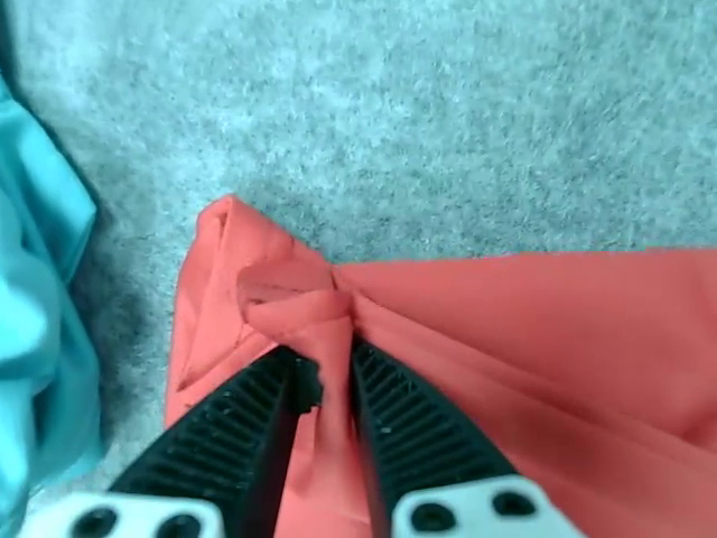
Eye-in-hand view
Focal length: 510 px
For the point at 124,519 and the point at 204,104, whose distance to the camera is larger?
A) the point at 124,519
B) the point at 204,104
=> B
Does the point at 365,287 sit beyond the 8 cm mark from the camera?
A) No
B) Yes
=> B
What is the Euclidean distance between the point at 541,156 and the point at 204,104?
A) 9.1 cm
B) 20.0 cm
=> A
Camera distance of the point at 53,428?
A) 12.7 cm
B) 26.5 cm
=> A
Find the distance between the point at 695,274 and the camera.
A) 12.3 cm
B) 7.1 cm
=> A
